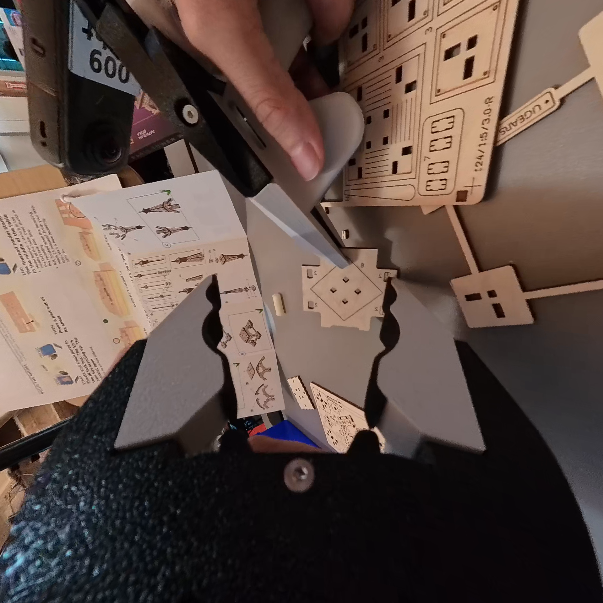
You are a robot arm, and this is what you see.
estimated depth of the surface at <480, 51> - 0.086 m.
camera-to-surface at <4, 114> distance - 4.015 m.
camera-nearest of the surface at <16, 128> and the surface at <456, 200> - The surface at <456, 200>.
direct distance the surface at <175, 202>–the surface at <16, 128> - 6.665 m.
